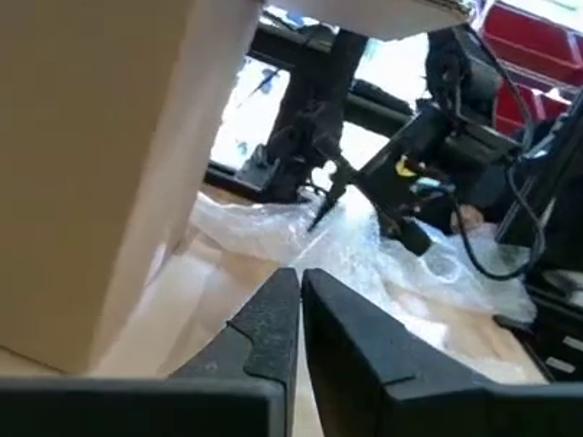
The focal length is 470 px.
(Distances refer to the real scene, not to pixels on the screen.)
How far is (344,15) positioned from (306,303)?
9.91 inches

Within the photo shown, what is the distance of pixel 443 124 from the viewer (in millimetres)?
508

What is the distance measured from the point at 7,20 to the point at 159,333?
210 mm

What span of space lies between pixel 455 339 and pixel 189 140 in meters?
0.37

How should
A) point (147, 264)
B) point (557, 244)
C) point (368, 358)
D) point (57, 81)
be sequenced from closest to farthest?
point (368, 358)
point (57, 81)
point (147, 264)
point (557, 244)

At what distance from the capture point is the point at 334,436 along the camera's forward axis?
7.3 centimetres

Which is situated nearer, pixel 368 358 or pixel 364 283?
pixel 368 358

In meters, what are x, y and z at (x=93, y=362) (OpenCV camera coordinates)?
(-0.114, 0.083, 0.260)

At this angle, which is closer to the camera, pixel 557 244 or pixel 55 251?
pixel 55 251

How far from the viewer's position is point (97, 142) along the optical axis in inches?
8.36

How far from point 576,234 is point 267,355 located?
746 mm

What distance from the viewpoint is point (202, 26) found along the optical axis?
0.711 feet

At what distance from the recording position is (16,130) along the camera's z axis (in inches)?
8.23

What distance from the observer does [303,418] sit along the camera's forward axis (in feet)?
1.00

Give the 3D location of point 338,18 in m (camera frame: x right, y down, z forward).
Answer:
(0.030, -0.129, 0.301)

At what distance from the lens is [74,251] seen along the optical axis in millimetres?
229

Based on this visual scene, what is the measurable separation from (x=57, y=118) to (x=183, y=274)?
0.693ft

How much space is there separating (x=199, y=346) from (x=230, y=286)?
9.4 centimetres

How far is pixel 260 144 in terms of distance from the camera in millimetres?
678

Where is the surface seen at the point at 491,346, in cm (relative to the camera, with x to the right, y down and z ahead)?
(21.5, 13.9, 53.0)

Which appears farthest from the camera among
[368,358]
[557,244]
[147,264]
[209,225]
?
[557,244]

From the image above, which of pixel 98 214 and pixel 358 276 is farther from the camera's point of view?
pixel 358 276

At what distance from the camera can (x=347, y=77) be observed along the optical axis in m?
0.60
